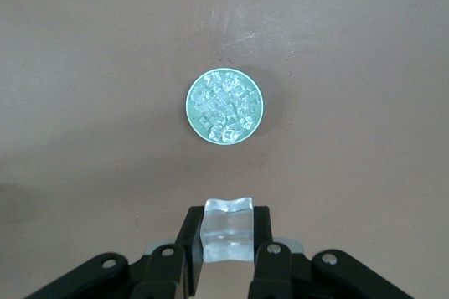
how far between the green bowl at (194, 115) and the ice at (226, 234)
Report lengths in mm. Number only. 442
To pick up the ice at (226, 234), how wide is it across, in mm? Number only. 24
Depth of the green bowl from the viewer, in mm? Number only. 572
